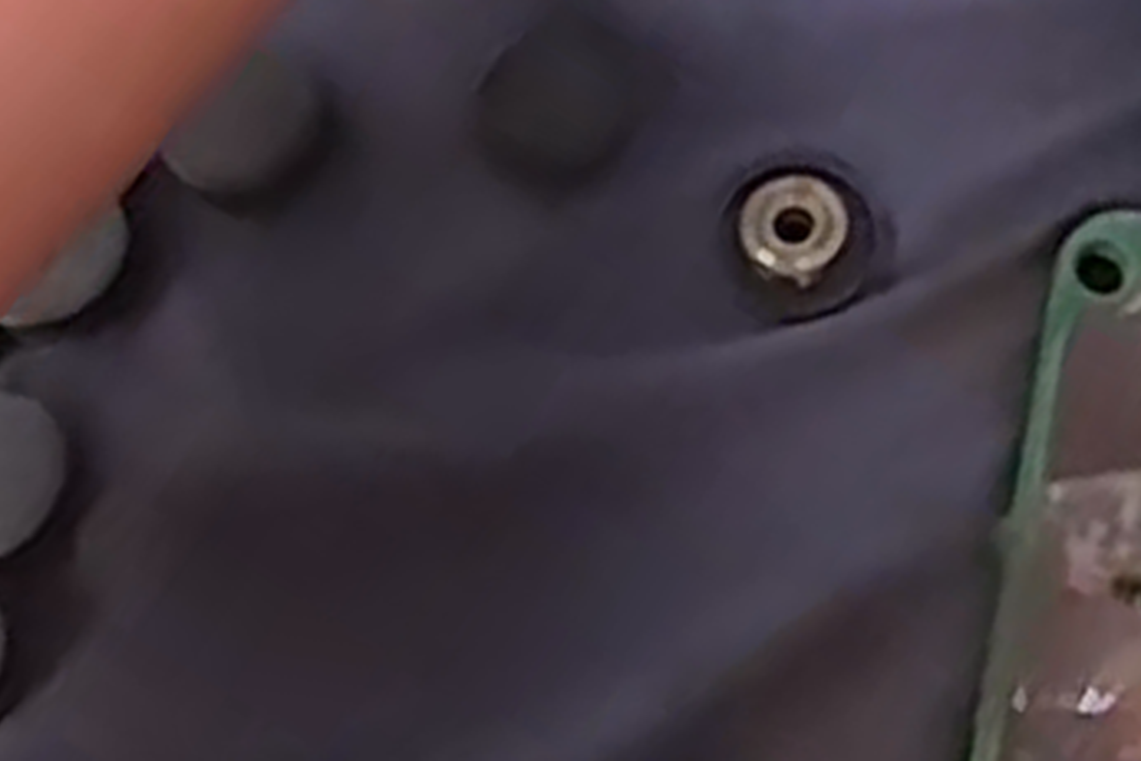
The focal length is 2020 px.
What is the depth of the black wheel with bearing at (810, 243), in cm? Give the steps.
Edges: (801, 165), (801, 321)
True size ≈ 3.1 cm
Size in the image = 321 − 165 = 156 px
Distance from the camera = focal length × true size ÷ size in the image = 2020 × 3.1 ÷ 156 = 40.1 cm
